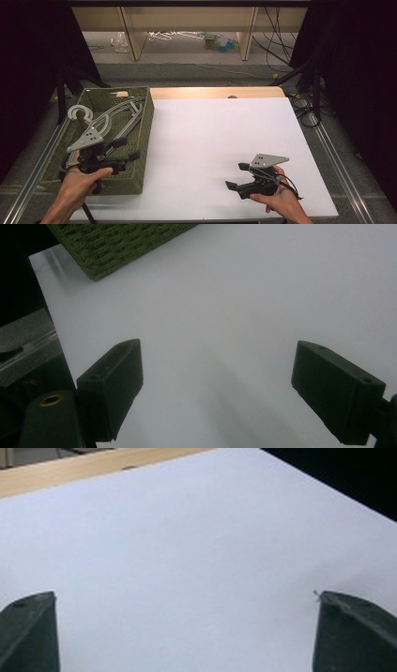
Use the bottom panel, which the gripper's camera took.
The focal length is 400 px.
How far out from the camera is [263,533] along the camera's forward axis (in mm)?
518

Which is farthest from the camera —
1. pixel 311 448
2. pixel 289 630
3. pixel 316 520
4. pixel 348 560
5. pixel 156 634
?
pixel 311 448

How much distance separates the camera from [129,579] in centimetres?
38.9

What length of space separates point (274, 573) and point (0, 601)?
0.286 m

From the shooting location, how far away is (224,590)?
0.412 m

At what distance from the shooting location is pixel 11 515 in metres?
0.424

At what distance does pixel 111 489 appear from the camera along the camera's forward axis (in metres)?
0.515

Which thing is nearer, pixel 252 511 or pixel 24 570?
pixel 24 570

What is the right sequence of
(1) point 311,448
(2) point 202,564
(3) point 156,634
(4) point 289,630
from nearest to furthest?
(3) point 156,634
(4) point 289,630
(2) point 202,564
(1) point 311,448

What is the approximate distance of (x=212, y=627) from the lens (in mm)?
367

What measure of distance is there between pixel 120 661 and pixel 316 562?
0.284m

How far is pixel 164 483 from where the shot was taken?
0.560m

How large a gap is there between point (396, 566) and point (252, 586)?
0.213 meters

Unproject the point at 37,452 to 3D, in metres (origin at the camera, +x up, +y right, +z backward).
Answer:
(0.509, -0.762, -1.857)

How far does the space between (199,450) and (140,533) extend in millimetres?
317

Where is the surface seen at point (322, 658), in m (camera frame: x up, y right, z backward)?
(-0.024, 0.030, -0.101)

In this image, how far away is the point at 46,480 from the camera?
53.3 cm

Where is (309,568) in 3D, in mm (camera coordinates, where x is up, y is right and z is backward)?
(-11, 128, -480)

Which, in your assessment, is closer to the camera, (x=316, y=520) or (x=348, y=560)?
(x=348, y=560)

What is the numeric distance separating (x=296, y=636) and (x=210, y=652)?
0.094 meters

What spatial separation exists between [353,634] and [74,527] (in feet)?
1.273

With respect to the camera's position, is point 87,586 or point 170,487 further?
point 170,487

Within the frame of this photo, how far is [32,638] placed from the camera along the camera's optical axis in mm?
78
